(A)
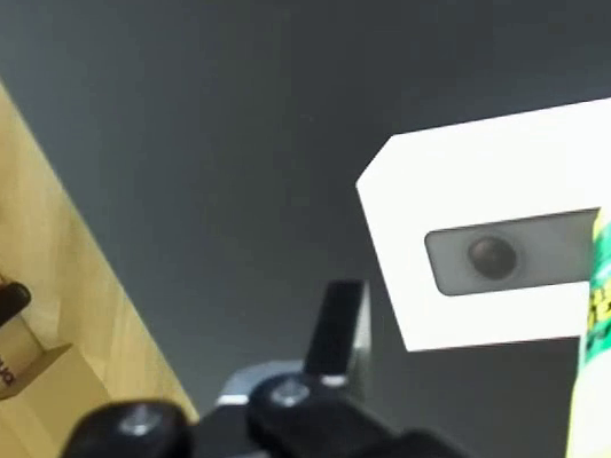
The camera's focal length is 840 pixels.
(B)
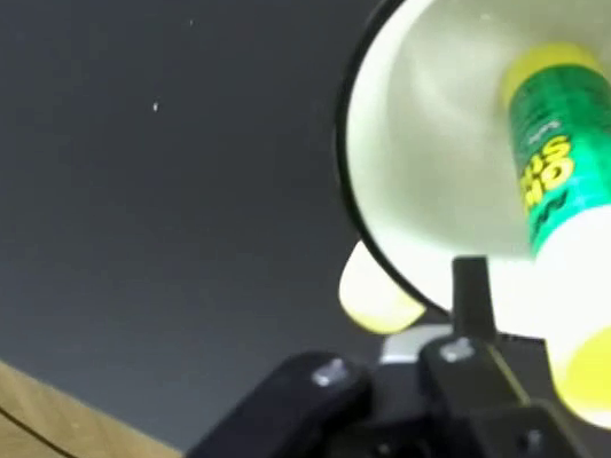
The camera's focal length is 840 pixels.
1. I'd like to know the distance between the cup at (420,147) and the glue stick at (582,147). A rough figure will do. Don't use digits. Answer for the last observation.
Four centimetres.
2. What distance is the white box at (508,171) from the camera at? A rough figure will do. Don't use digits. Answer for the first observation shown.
Twenty-six centimetres.
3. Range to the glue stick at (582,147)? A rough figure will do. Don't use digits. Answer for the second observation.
Eighteen centimetres.
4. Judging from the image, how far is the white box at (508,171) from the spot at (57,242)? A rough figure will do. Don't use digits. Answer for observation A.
One hundred twenty-four centimetres.
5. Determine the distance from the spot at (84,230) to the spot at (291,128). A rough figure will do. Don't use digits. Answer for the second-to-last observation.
One hundred twelve centimetres.
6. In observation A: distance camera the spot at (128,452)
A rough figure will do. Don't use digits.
Eleven centimetres.
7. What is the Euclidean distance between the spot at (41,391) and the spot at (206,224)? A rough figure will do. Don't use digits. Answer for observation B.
One hundred nineteen centimetres.
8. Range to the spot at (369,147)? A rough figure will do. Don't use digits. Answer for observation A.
Thirty-one centimetres.
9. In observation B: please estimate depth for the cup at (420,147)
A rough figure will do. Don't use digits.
Twenty centimetres.
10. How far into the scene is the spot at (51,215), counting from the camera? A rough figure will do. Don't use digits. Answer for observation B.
Thirty centimetres.
